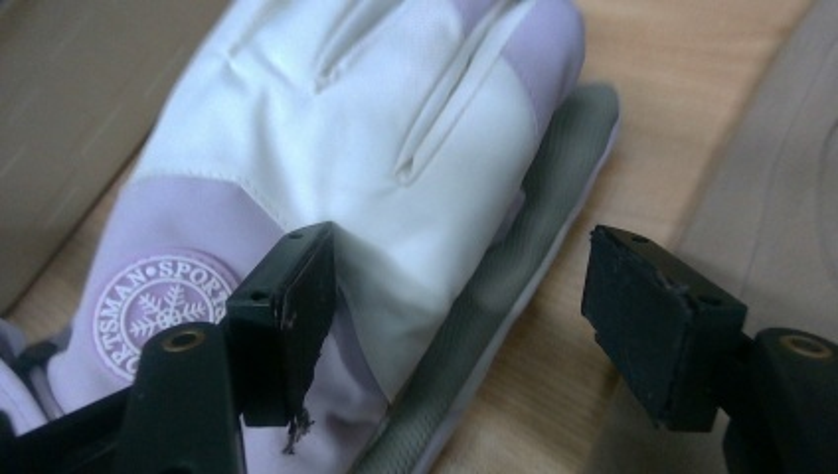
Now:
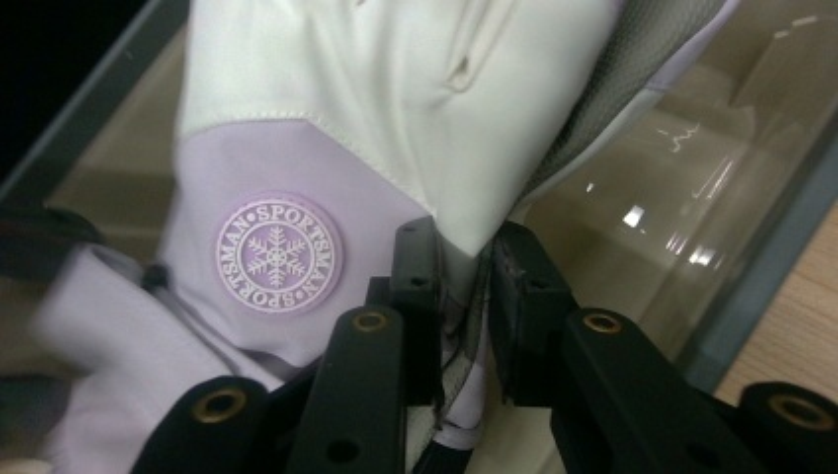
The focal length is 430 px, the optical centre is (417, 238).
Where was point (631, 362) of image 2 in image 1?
on the gripper
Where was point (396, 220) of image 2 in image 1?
out of view
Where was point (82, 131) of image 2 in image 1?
out of view
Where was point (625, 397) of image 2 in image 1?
on the gripper
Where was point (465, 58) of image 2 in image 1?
moved
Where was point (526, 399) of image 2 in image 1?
on the gripper
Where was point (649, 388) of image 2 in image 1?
on the gripper
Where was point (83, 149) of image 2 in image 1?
out of view
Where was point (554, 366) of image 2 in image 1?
on the gripper
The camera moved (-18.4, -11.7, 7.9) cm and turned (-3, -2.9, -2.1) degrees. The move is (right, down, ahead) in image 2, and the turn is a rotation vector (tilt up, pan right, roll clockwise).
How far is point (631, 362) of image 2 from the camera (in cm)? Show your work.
Same point in image 1: it moves with the camera, so can't triangulate
Estimated depth ≈ 6.1 cm
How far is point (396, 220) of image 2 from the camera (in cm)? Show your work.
Same point in image 1: out of view, so can't triangulate
Estimated depth ≈ 9.9 cm
